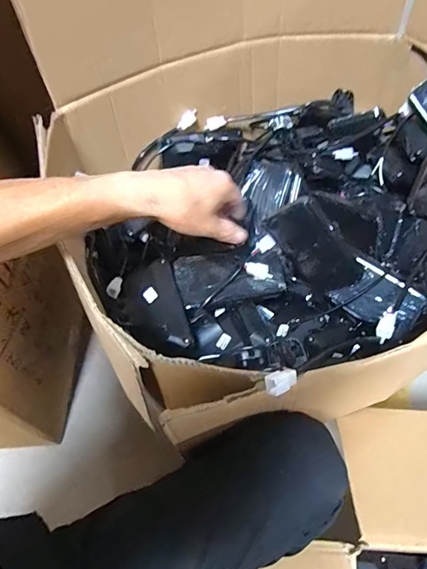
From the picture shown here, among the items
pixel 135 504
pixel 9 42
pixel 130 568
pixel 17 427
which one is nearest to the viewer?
pixel 130 568

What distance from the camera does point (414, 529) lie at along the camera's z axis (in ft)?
1.261

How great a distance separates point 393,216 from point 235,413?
43.2 centimetres

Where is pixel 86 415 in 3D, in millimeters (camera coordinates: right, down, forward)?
(-287, 311, 938)

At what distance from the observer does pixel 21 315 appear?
0.684m

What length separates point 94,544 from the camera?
1.307 feet

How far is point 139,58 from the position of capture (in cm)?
68.0

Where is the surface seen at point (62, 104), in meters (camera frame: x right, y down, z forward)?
(-0.204, -0.243, 0.620)

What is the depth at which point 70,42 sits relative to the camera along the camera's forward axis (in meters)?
0.609

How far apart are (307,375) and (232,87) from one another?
1.963ft

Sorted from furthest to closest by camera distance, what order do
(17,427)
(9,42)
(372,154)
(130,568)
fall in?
(17,427), (372,154), (9,42), (130,568)

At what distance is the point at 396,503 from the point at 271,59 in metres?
0.725

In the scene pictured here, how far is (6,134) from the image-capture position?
2.299 feet

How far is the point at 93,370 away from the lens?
3.167 ft

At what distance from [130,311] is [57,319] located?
284 mm

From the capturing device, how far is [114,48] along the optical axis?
654mm

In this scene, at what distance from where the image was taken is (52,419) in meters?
0.793

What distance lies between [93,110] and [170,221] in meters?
0.326

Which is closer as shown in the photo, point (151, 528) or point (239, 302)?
point (151, 528)

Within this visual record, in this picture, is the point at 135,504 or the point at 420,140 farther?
the point at 420,140

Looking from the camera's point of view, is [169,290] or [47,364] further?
[47,364]

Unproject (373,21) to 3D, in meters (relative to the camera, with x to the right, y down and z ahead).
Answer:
(0.270, -0.428, 0.692)

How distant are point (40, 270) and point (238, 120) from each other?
443 mm
